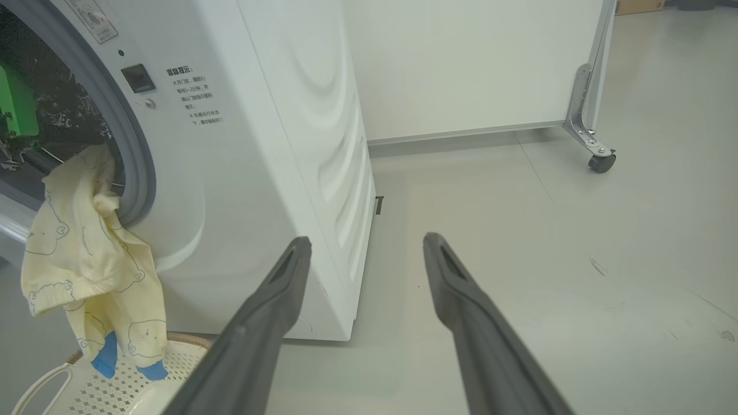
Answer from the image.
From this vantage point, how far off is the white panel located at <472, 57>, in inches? 28.6 inches
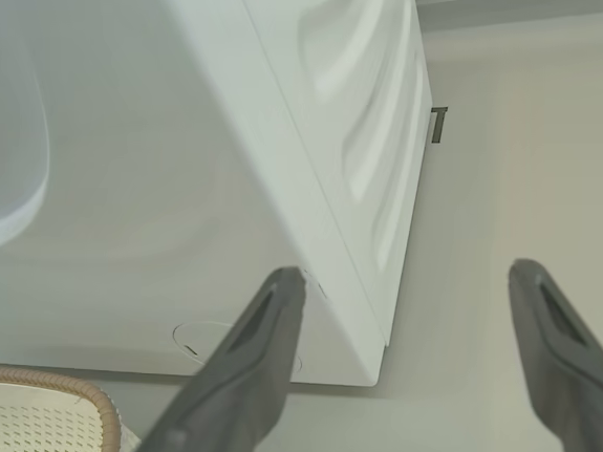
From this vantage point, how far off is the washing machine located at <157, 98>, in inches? 10.0 inches
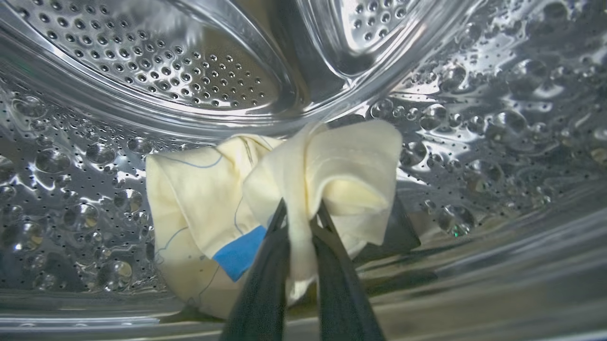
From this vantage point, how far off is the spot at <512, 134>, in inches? 6.6 inches
